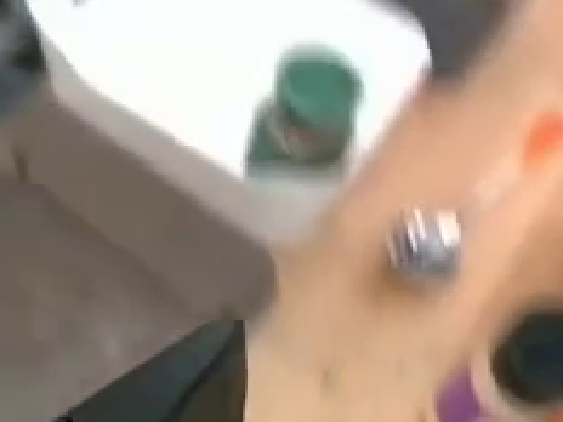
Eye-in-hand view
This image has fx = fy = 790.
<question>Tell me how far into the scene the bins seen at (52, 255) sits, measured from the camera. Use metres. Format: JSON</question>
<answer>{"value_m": 0.428}</answer>
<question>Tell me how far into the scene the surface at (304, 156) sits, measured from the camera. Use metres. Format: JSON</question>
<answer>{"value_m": 0.388}</answer>
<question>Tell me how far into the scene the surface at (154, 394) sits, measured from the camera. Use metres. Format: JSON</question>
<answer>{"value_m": 0.081}</answer>
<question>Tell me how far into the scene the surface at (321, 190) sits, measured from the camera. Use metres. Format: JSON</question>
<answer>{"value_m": 0.403}</answer>
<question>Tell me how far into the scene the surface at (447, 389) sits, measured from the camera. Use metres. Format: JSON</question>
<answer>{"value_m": 0.397}</answer>
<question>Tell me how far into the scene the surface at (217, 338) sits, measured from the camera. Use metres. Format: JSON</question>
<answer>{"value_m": 0.097}</answer>
